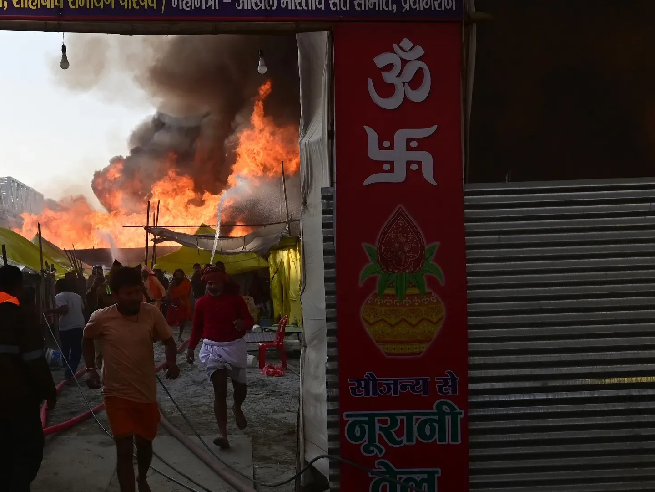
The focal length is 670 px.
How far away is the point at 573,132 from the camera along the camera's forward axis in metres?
5.81

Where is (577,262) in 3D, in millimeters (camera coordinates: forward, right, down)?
(4304, 1579, 102)

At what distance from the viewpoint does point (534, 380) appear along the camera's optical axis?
4.24 metres

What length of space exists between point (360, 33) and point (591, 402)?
2756mm

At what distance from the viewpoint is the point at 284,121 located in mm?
25166

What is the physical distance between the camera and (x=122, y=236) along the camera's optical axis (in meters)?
43.9

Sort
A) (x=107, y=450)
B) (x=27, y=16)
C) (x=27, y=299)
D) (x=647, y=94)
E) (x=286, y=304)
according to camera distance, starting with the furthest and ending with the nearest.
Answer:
(x=286, y=304) > (x=27, y=299) > (x=107, y=450) > (x=647, y=94) > (x=27, y=16)

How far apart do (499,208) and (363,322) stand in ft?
3.76

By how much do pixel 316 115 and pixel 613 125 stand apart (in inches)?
107

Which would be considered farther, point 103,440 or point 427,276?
point 103,440

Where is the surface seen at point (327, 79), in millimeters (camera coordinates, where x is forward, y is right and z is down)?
(4374, 0, -1091)

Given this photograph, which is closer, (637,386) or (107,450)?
(637,386)

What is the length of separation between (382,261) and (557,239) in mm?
1116

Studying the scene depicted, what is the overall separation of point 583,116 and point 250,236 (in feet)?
45.0

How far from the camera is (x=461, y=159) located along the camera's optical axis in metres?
4.33

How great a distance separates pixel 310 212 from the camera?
4.65m

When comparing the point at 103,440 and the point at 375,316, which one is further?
the point at 103,440

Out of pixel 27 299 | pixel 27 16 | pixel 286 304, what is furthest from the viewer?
pixel 286 304

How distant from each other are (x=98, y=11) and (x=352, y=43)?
5.35ft

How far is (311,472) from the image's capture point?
4.55 meters

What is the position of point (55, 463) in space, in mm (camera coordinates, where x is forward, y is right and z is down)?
(6378, -2661, 2123)

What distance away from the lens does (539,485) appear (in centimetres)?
423

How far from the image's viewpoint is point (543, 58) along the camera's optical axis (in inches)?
228
